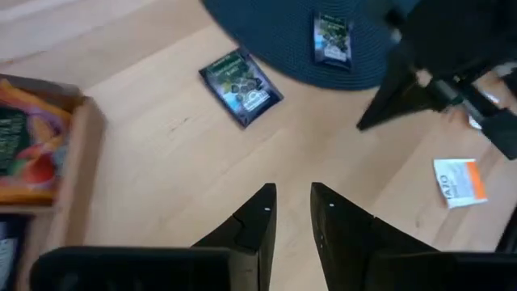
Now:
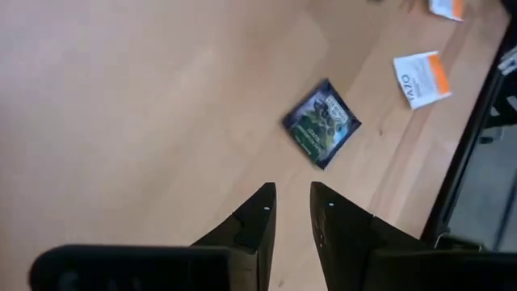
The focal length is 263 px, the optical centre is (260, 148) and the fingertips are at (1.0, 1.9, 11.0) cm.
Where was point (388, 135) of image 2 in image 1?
[425, 228]
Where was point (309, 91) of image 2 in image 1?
[351, 182]
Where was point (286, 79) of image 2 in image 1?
[333, 168]
